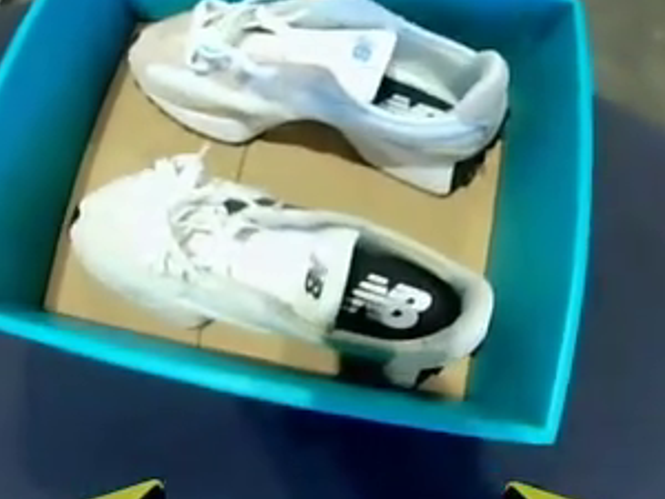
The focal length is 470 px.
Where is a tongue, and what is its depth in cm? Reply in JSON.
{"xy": [293, 265], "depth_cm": 24.6}
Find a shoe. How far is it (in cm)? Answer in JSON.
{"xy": [249, 65], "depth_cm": 26.1}
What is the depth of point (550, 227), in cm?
26.0
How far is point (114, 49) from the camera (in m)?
0.33
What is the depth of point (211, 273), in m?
0.25
